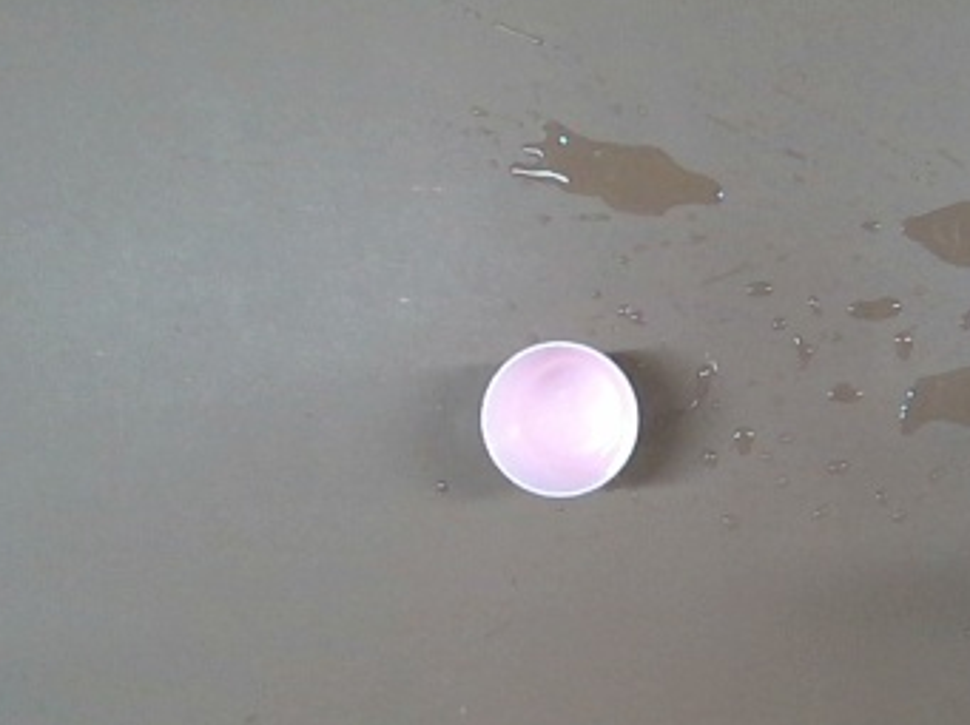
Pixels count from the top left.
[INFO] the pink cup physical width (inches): 3
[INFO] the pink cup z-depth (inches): 23
